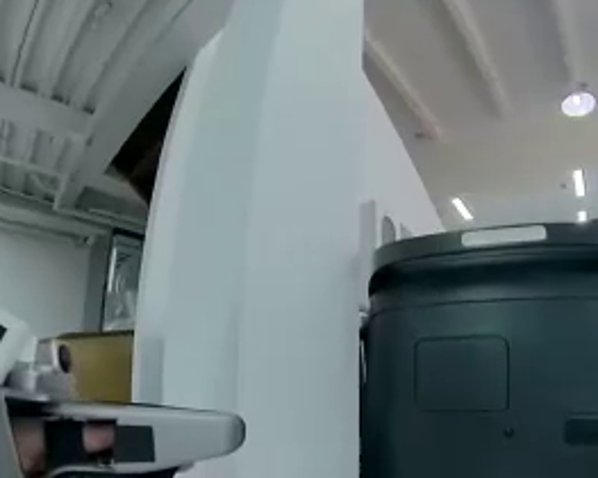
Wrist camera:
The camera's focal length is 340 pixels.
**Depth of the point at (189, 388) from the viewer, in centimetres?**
44.1 cm

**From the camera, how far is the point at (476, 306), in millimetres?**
513 mm

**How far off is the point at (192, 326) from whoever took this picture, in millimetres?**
475 mm

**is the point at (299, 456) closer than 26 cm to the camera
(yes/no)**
no

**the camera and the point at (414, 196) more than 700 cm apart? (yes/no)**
no

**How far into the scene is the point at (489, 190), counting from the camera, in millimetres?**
6165 mm

